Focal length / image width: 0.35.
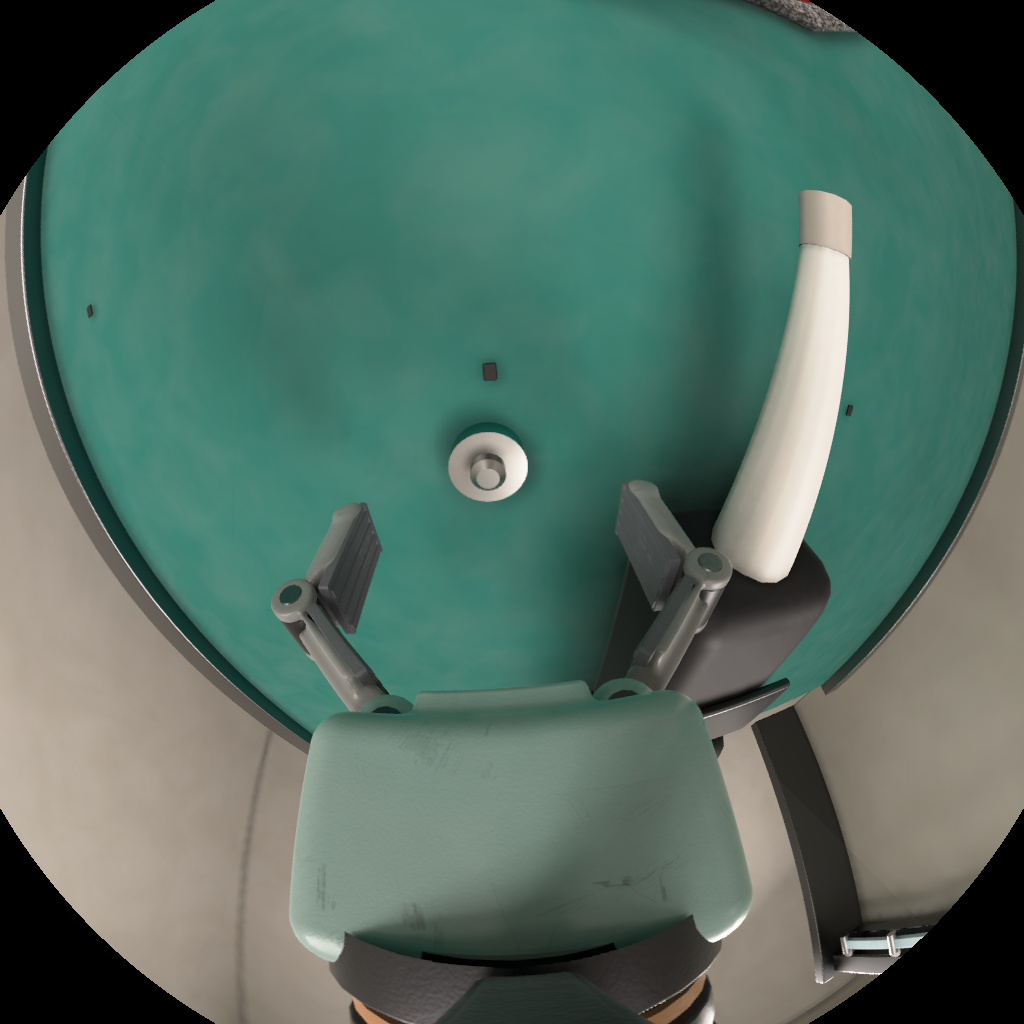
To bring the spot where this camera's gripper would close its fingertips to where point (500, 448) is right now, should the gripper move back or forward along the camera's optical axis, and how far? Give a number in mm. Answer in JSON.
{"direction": "forward", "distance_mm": 19}

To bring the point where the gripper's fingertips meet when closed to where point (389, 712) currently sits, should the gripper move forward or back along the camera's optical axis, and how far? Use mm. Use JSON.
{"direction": "back", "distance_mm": 75}

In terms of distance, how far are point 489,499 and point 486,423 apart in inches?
1.43

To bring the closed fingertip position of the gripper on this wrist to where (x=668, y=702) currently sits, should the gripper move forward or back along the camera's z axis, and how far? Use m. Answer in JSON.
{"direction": "back", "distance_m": 0.087}

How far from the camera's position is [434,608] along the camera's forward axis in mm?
235

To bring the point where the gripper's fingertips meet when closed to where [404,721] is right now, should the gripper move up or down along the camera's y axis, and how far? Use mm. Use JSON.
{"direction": "down", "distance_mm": 33}

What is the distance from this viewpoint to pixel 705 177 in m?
0.090

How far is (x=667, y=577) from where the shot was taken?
99mm

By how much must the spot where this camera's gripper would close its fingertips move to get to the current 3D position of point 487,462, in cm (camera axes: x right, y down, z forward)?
(-0.4, -2.3, 1.5)

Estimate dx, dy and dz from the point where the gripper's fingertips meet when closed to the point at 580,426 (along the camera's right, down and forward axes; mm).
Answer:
(39, -42, 27)

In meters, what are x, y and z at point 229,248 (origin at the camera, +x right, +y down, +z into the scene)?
(-0.128, -0.120, 0.093)

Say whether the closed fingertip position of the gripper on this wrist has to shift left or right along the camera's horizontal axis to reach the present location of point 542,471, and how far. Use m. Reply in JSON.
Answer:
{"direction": "right", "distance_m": 0.021}

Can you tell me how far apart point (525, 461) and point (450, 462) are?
0.111 feet

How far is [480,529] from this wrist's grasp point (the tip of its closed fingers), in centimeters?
6.2

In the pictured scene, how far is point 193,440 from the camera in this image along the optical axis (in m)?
0.146

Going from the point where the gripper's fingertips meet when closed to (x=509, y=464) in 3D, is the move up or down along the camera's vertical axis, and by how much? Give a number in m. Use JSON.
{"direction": "up", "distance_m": 0.023}

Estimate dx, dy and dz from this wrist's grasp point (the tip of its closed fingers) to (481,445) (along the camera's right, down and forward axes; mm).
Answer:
(-7, -31, 17)

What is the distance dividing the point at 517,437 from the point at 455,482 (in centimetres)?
3.5

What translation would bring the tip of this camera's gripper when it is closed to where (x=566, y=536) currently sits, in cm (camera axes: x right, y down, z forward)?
(3.8, 1.3, 6.7)

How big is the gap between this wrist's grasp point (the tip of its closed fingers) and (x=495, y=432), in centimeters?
3.9
